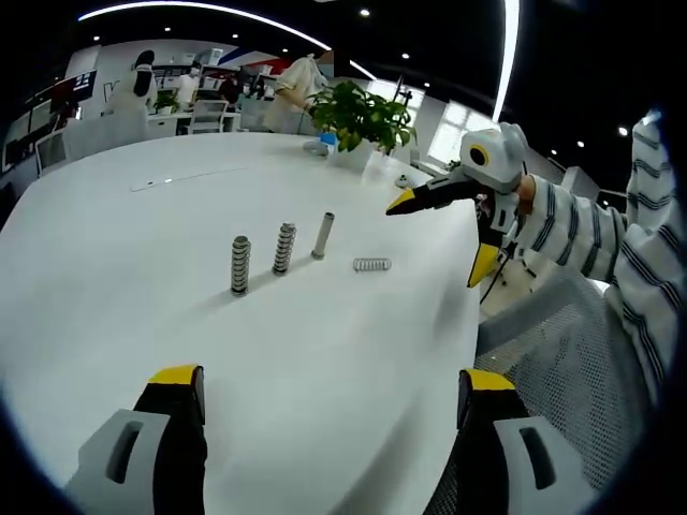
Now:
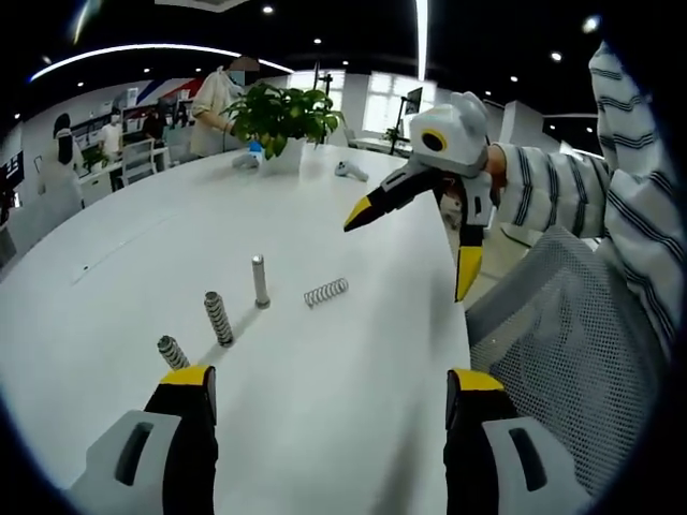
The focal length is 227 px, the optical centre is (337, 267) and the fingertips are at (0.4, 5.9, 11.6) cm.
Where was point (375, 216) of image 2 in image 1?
[415, 208]
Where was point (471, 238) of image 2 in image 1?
[491, 239]
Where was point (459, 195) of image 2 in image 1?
[489, 207]
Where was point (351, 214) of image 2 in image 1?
[395, 201]
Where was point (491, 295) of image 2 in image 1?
[502, 315]
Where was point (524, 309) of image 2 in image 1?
[527, 334]
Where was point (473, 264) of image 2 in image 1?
[489, 259]
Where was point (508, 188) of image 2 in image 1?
[533, 215]
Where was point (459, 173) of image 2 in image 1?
[494, 188]
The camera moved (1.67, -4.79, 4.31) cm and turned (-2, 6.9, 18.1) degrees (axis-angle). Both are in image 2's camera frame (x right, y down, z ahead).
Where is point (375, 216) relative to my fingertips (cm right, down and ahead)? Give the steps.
Same point in image 1: (415, 208)
Lens distortion: too large to triangulate
Depth by eye ≈ 26.4 cm
Right of the camera ≈ 4.5 cm
Down from the camera ≈ -6.1 cm
Offset = (right, down, depth) − fingertips = (4.5, -6.1, 26.4) − (0.4, 5.9, 11.6) = (4.1, -12.0, 14.8) cm
If I closed now, would that point be between the fingertips? no
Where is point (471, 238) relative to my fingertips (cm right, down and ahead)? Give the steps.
Same point in image 1: (491, 239)
Lens distortion: too large to triangulate
Depth by eye ≈ 17.5 cm
Right of the camera ≈ 11.9 cm
Down from the camera ≈ -2.5 cm
Offset = (right, down, depth) − fingertips = (11.9, -2.5, 17.5) − (0.4, 5.9, 11.6) = (11.5, -8.4, 5.9) cm
If I closed now, would that point be between the fingertips? no
